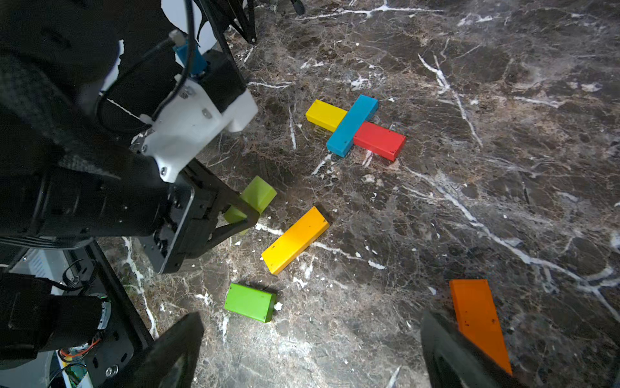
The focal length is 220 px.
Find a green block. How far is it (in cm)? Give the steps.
Position in the image: (250, 302)
Edges: (226, 296), (273, 309)
Size in the image = √((273 - 226)² + (309 - 296)²) = 49 px
Physical size ≈ 6.2 cm
Distance from the camera = focal length × physical size / size in the image = 220 × 6.2 / 49 = 27.8 cm
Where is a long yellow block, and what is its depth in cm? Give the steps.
Position in the image: (300, 236)
Edges: (267, 266), (322, 215)
Size in the image = √((322 - 267)² + (266 - 215)²) = 75 px
Physical size ≈ 9.0 cm
Distance from the camera = focal length × physical size / size in the image = 220 × 9.0 / 75 = 26.4 cm
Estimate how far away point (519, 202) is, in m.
0.227
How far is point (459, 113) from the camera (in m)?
0.280
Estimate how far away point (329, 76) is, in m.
0.373
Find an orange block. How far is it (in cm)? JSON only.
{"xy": [472, 298], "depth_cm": 20.0}
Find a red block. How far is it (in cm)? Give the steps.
Position in the image: (375, 139)
Edges: (357, 130), (401, 149)
Size in the image = √((401 - 357)² + (149 - 130)²) = 48 px
Physical size ≈ 6.2 cm
Distance from the camera = focal length × physical size / size in the image = 220 × 6.2 / 48 = 28.4 cm
